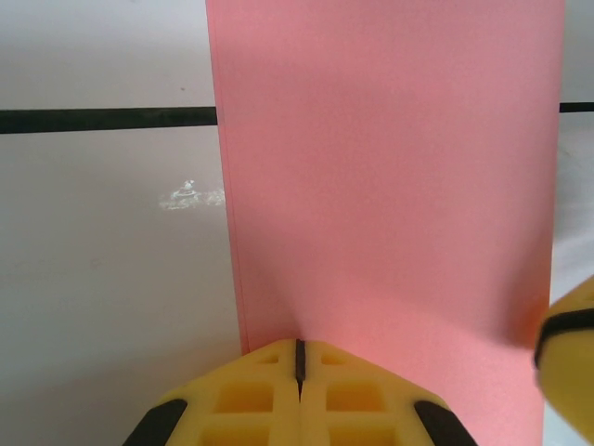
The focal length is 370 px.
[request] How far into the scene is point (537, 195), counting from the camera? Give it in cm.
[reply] 14.4 centimeters
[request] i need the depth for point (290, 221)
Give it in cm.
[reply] 9.0 centimeters
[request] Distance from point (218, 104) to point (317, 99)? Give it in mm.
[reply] 25 millimeters
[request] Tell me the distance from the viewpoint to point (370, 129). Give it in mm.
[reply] 99 millimeters
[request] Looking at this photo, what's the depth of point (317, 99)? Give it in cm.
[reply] 9.0 centimeters
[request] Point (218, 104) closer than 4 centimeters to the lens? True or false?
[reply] false
